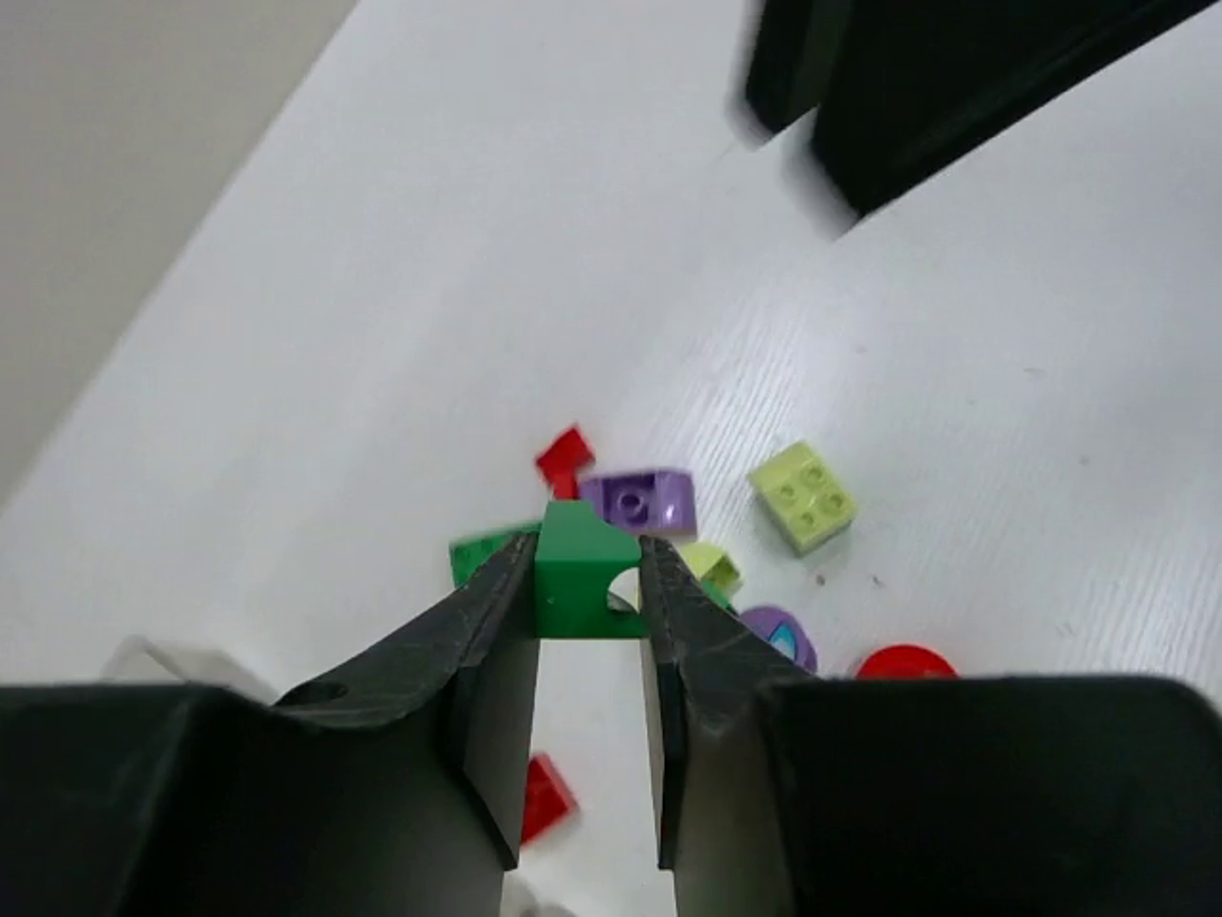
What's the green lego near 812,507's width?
33 millimetres
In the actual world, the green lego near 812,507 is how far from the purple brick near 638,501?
90 millimetres
